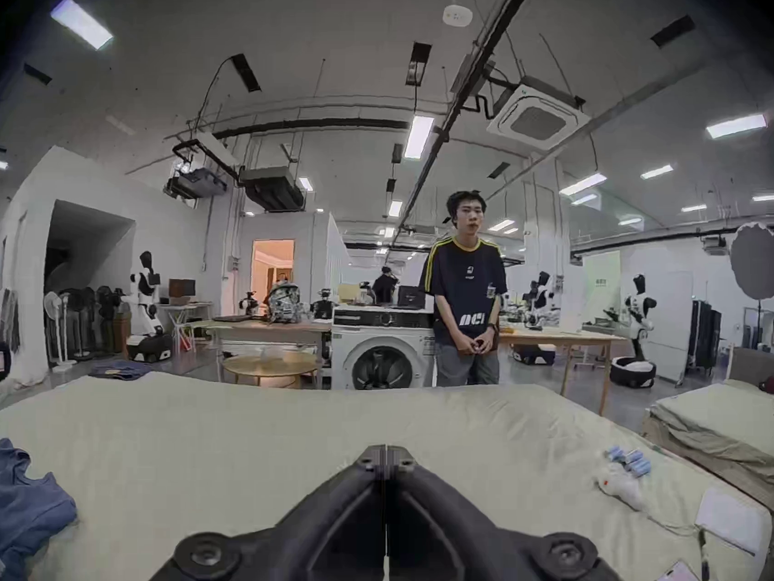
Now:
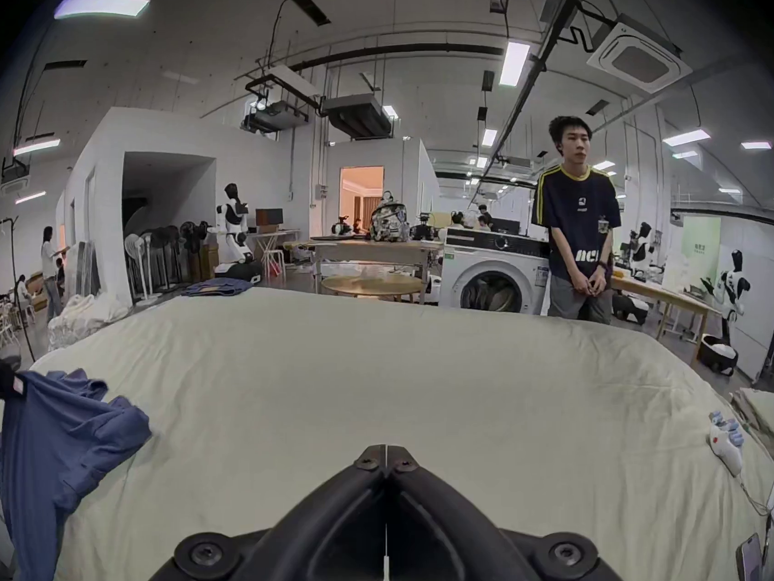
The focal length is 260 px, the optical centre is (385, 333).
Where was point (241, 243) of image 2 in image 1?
[152, 315]
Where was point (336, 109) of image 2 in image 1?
[253, 180]
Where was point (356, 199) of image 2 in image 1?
[269, 270]
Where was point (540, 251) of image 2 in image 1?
[426, 322]
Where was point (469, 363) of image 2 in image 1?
[327, 450]
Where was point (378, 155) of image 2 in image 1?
[289, 228]
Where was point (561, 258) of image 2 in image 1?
[445, 326]
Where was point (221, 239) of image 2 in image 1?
[134, 308]
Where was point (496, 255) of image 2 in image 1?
[382, 332]
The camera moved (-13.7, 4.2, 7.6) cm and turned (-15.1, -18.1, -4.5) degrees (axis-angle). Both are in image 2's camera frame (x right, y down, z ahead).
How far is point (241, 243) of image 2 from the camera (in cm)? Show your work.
Same point in image 1: (152, 315)
Lens distortion: too large to triangulate
Depth by eye ≈ 327.0 cm
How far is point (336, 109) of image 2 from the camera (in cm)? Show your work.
Same point in image 1: (253, 180)
Lens distortion: too large to triangulate
Depth by eye ≈ 379.7 cm
